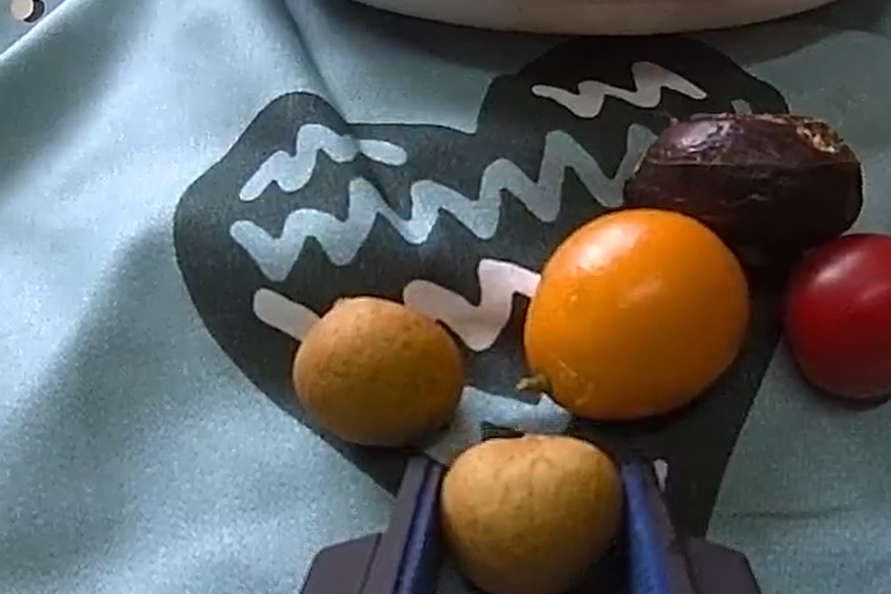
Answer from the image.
A curtain drawn sideways across the camera's view hides the small tan fruit near (529,510) sooner than the dark fruit near (863,308). Was it drawn from the left or right?
Answer: Left
Suppose a camera move to centre the orange near (637,314) is too small. Which side of centre will the orange near (637,314) still be on, right or left?
Answer: Right
Nudge the orange near (637,314) a little leftward in the picture: are the dark fruit near (863,308) and the orange near (637,314) then further apart or closer together?
Answer: Further apart
